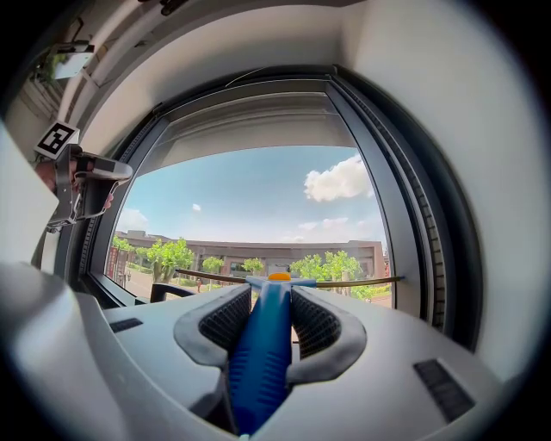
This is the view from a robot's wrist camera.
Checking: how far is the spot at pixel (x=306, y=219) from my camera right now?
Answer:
35.3 centimetres
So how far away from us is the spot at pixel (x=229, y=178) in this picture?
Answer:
43.0 centimetres
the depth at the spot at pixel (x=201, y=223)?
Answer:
42.1 centimetres
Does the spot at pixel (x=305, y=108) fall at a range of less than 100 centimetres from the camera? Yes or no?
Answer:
yes
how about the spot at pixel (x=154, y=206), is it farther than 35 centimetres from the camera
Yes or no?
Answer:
yes
